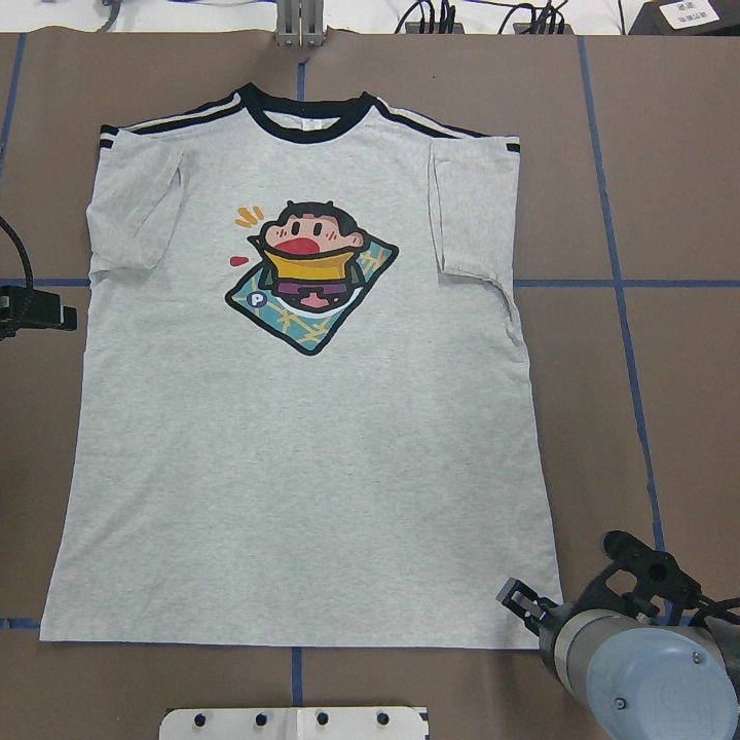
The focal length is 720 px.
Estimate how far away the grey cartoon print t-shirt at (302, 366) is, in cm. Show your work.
Edge pixels: (76, 361), (528, 372)
True span ≈ 53.7 cm
Span in pixels = √((528 - 76)² + (372 - 361)²) = 452 px
Distance = focal length × true span / span in pixels = 720 × 53.7 / 452 = 85.5 cm
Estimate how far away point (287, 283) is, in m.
0.898
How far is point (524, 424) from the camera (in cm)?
83.1
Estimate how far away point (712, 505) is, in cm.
80.7
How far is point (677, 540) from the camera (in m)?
0.791
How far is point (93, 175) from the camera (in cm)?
94.1
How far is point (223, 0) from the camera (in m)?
1.204
